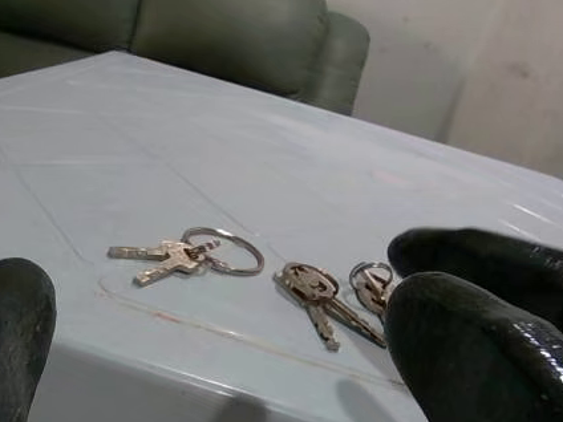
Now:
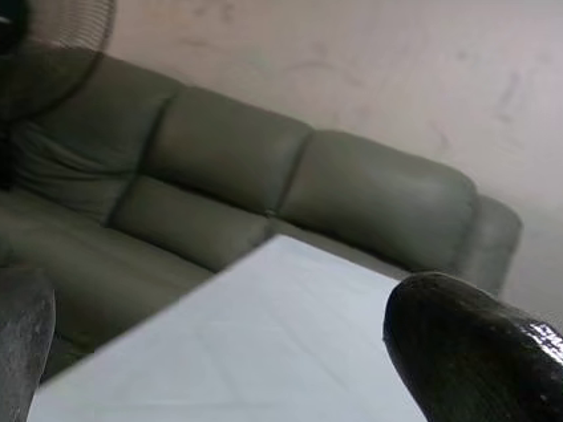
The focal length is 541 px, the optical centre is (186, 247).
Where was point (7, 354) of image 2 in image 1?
on the gripper
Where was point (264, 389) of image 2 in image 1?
[44, 156]
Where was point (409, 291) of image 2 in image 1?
on the gripper
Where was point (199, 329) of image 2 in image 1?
out of view
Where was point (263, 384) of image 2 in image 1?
[44, 152]
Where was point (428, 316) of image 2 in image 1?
on the gripper
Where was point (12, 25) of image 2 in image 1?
out of view
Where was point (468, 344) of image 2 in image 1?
on the gripper
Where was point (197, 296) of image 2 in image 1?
out of view
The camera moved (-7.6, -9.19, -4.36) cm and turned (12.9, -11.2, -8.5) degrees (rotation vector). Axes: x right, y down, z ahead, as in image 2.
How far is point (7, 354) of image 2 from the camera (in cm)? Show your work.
In image 1: it moves with the camera, so can't triangulate
Depth ≈ 7.6 cm
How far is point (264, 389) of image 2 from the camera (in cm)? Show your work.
In image 1: (44, 156)
Lens distortion: small
Corrected for the turn = (44, 156) rotated by (-12.9, 11.2, 8.5) degrees = (160, 268)
Disparity in y = 268 - 389 = -121 px
Pixels from centre = 268 - 247 = 21 px
Depth = (focal length * move down - pixels from centre * move ahead) / disparity = (541 * (-9.19) - 21 * (-4.36)) / (-121) = (-4971.79 - (-91.56)) / (-121) = -4880.23 / (-121) = 40.3 cm
